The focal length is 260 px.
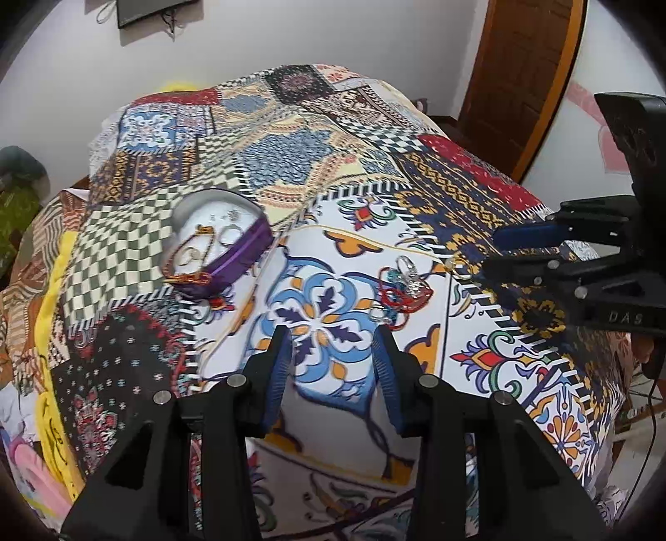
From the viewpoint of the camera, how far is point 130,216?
0.23 meters

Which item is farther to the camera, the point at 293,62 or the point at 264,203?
the point at 293,62

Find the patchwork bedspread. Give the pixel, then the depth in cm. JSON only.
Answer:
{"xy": [291, 166], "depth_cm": 28.3}

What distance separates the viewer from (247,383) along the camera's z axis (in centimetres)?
7.5

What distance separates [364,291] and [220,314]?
11.4 centimetres

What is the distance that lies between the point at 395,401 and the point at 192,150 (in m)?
0.48

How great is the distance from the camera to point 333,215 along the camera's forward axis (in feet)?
0.65

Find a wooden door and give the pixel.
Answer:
(520, 83)

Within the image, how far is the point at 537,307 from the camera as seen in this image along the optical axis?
0.446 ft

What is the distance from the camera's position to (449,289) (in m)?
0.16

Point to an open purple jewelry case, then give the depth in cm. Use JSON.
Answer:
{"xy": [217, 246], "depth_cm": 19.0}

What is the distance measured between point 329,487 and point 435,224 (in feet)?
0.63

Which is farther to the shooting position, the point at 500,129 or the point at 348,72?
the point at 500,129

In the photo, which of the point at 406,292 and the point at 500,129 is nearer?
the point at 406,292

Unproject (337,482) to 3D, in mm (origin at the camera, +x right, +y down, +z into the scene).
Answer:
(2, 91, 80)

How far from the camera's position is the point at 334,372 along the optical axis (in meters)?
0.12

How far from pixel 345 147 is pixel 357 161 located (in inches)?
1.45

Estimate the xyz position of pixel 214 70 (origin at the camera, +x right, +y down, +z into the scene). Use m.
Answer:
(-0.598, -0.992, 0.887)

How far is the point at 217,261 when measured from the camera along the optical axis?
6.99 inches

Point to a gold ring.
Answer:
(458,266)

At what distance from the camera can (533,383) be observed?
0.301ft
